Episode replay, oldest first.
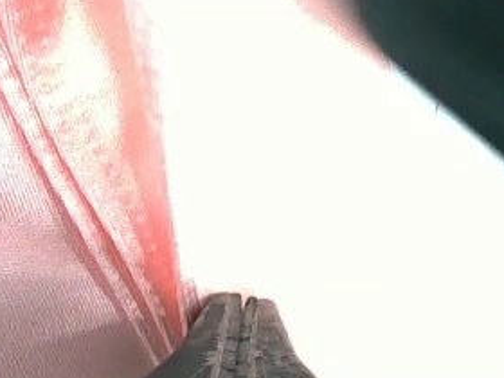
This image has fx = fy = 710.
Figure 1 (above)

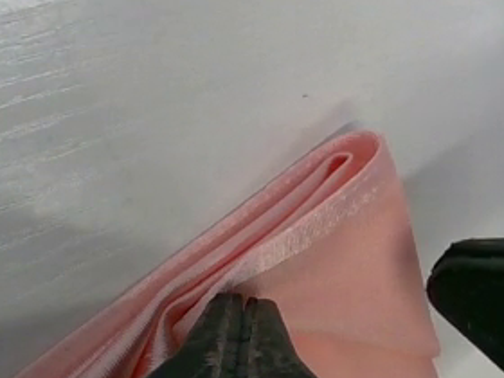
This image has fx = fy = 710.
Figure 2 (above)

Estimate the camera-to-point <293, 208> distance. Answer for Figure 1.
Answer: I'd say 0.159 metres.
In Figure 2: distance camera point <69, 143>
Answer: It's 0.125 metres away.
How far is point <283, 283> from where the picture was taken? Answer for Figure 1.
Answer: Roughly 0.162 metres.
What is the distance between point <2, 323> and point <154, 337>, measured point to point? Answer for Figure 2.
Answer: About 0.030 metres apart.
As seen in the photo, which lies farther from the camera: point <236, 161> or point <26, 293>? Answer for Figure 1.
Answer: My answer is point <236, 161>.
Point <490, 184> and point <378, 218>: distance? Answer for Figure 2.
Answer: Somewhere around 0.057 metres.
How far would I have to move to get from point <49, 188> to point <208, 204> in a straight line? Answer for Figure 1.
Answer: Estimated: 0.034 metres.
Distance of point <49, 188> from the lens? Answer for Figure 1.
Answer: Depth: 0.121 metres.
